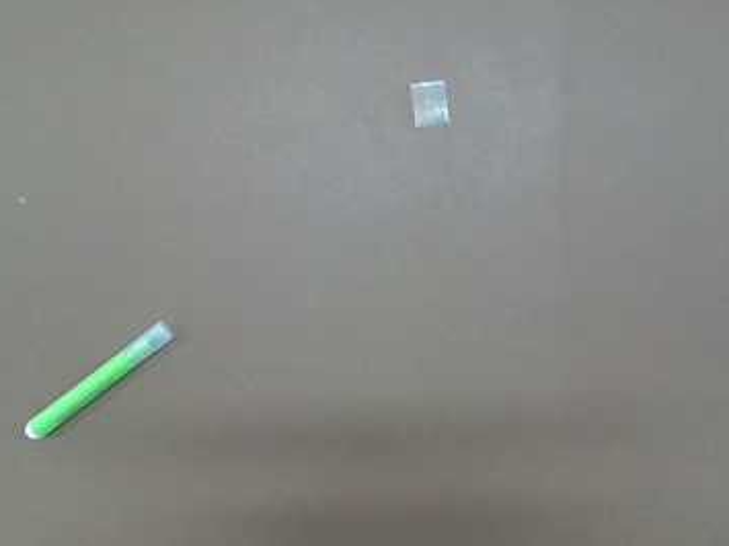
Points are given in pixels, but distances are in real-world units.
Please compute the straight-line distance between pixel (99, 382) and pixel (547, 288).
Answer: The distance is about 13.1 inches.
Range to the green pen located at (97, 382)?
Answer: The depth is 22.8 inches.
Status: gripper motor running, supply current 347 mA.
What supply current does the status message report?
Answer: 347 mA
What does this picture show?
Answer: A green pen-like object with a clear cap and a small, translucent square piece lie on a plain grayish-brown surface.
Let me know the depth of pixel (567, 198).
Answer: It's about 22.3 inches away.
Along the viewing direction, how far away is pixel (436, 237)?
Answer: Looks like 22.6 inches.
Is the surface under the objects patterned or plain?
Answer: It is plain, with no printed pattern.
